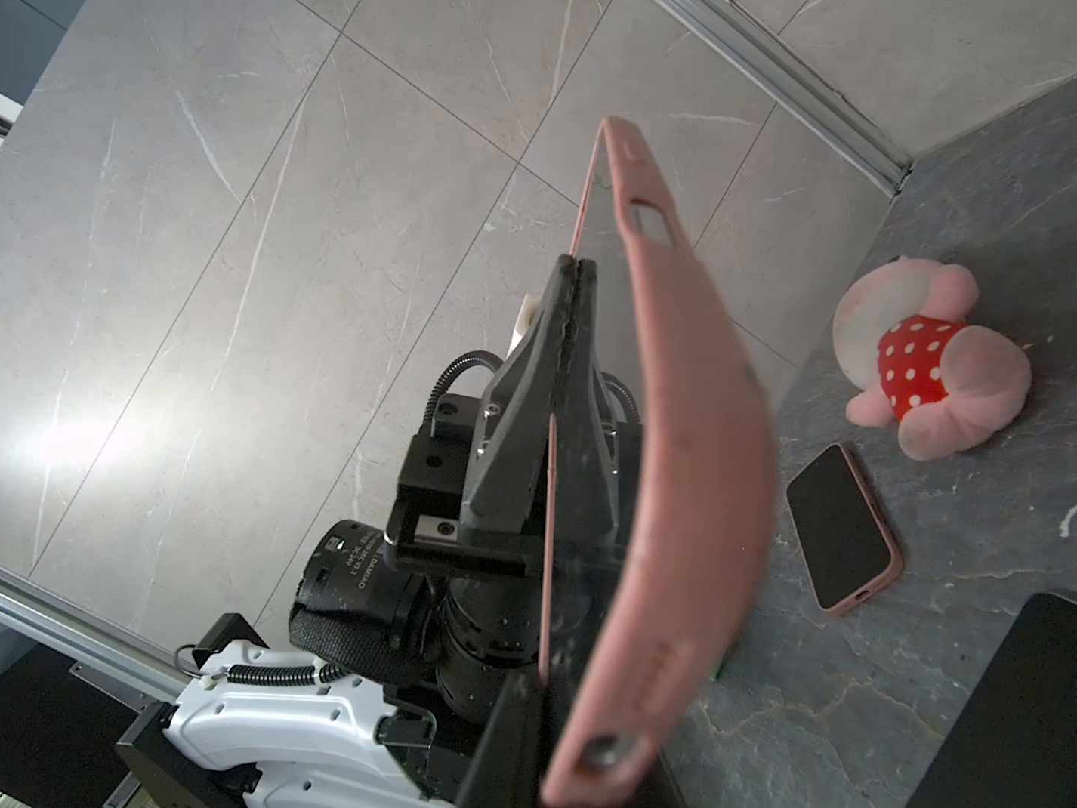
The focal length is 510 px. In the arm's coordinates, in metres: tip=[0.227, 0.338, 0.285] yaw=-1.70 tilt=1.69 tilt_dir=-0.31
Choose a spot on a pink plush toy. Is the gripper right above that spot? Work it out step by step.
Pink plush toy: pixel (941, 375)
Spot straight below the gripper: below the picture
Offset right in the picture ≈ 0.141 m
Offset up in the picture ≈ 0.248 m
Picture right, in the arm's axes = (cos(yaw), sin(yaw)) = (cos(-1.70), sin(-1.70)) = (-0.129, -0.992)
Picture up, in the arm's axes = (-sin(yaw), cos(yaw)) = (0.992, -0.129)
Move = offset right · picture right + offset up · picture up = 0.141 · (-0.129, -0.992) + 0.248 · (0.992, -0.129) = (0.228, -0.172) m
Target = tip + move = (0.227, 0.338) + (0.228, -0.172) = (0.455, 0.166) m
Length of the move = √(0.228² + (-0.172)²) = 0.286 m
Lined up (within 0.02 m)? 0.286 ≥ 0.02, so no
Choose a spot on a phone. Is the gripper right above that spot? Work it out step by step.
Phone: pixel (845, 539)
Spot straight below the gripper: below the picture
Offset right in the picture ≈ 0.017 m
Offset up in the picture ≈ 0.294 m
Picture right, in the arm's axes = (cos(yaw), sin(yaw)) = (cos(-1.70), sin(-1.70)) = (-0.129, -0.992)
Picture up, in the arm's axes = (-sin(yaw), cos(yaw)) = (0.992, -0.129)
Move = offset right · picture right + offset up · picture up = 0.017 · (-0.129, -0.992) + 0.294 · (0.992, -0.129) = (0.289, -0.055) m
Target = tip + move = (0.227, 0.338) + (0.289, -0.055) = (0.516, 0.283) m
Length of the move = √(0.289² + (-0.055)²) = 0.294 m
Lined up (within 0.02 m)? 0.294 ≥ 0.02, so no
